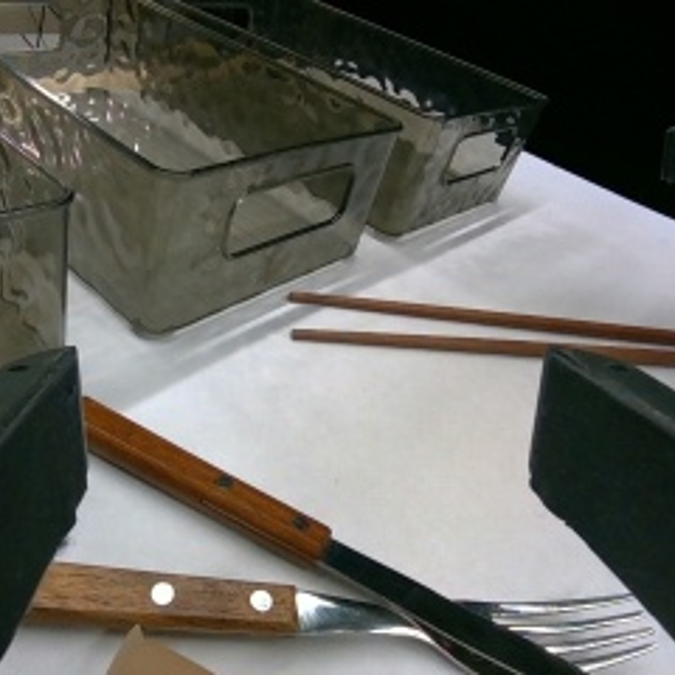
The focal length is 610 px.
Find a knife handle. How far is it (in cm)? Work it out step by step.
Position in the image: (122, 442)
Endpoints: (189, 505), (210, 465)
Apparent size = sqrt((210 - 189)**2 + (505 - 465)**2) = 45 px
Physical size ~ 1.4 cm
Depth = focal length * physical size / apparent size = 610 * 1.4 / 45 = 19.0 cm
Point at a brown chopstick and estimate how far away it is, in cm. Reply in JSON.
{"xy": [575, 327], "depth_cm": 33.1}
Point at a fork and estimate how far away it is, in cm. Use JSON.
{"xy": [88, 594], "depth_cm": 15.9}
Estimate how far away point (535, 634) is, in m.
0.188
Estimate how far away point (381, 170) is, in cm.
30.9
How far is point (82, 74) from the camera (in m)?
0.447
